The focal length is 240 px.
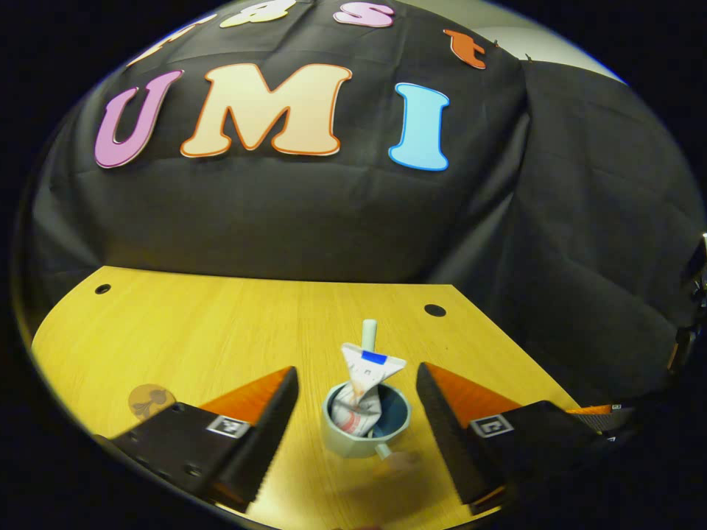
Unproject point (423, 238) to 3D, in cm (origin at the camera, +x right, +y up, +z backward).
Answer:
(17.9, 7.7, -58.6)

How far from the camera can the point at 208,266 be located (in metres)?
0.50

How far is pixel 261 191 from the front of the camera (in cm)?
46.1

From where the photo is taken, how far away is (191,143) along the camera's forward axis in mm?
359

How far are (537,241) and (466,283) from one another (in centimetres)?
27.5

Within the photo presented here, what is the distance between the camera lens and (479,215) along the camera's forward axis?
0.58 m

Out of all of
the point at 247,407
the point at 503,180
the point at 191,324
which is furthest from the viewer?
the point at 503,180

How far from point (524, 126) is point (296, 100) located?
667 millimetres

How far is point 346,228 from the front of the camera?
54.0 cm

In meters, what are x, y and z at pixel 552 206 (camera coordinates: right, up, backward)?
(0.550, 0.191, -0.462)

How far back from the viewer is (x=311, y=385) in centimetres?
26.5

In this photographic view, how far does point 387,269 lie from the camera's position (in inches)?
24.06

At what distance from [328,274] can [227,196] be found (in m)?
0.32

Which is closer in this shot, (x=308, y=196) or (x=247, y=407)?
(x=247, y=407)

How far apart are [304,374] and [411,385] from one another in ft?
0.50

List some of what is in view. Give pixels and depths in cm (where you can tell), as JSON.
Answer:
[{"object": "coaster", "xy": [150, 400]}, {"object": "toothpaste tube", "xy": [361, 390], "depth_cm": 14.2}, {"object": "cup", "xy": [365, 425]}, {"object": "toothbrush", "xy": [369, 333], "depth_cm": 18.0}]

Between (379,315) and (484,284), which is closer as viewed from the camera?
(379,315)

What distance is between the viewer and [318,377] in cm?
28.1
